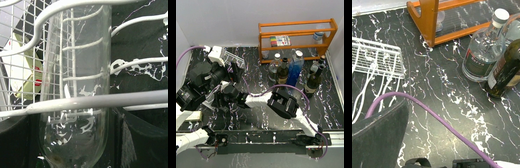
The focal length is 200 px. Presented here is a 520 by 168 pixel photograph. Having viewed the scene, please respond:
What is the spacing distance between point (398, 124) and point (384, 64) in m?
0.481

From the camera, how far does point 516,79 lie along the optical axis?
0.456 metres

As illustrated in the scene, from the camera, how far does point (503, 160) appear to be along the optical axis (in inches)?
19.24

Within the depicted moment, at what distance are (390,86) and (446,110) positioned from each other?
6.45 inches

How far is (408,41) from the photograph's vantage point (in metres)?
0.636

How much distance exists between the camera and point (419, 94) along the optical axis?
1.829ft

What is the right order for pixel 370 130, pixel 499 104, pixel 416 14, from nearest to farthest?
pixel 370 130 → pixel 499 104 → pixel 416 14

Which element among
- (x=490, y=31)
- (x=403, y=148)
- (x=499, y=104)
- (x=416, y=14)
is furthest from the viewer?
(x=416, y=14)

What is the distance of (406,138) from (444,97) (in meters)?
0.148

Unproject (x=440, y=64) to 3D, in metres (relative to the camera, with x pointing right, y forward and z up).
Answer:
(0.016, 0.607, 0.061)

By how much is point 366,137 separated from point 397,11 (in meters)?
0.658

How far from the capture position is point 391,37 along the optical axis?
63.8cm

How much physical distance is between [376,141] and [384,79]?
1.565 ft

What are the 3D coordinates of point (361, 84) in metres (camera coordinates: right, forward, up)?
(-0.196, 0.559, 0.000)

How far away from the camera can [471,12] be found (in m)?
0.722

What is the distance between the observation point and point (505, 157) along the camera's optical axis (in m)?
0.492

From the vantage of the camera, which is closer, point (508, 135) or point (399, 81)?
point (508, 135)

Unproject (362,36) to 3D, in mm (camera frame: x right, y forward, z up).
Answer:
(-218, 631, 146)

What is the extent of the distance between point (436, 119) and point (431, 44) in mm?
231

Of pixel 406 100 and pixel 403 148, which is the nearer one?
pixel 403 148

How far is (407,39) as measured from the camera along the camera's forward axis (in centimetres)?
63.8

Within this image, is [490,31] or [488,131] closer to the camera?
[490,31]

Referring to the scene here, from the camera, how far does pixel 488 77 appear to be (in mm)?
546
